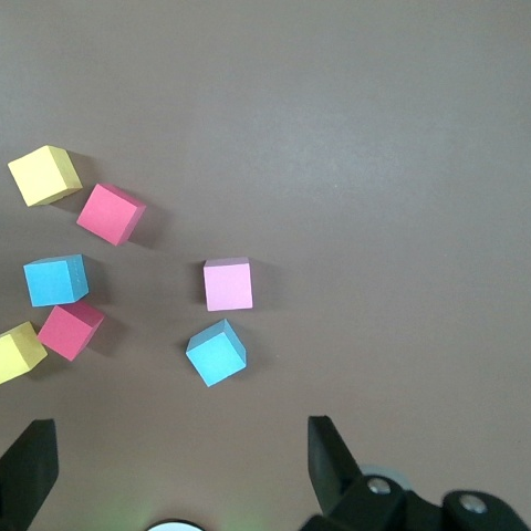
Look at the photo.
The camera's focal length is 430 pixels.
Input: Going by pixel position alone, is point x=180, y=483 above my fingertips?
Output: No.
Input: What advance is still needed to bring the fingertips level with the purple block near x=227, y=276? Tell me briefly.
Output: 39.4 centimeters ahead.
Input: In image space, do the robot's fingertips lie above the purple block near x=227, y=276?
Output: No.
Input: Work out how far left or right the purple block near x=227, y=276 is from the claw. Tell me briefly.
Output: Should be 3.5 centimeters right.
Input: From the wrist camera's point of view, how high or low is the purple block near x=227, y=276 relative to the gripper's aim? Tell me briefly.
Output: You need 0.3 centimeters up.
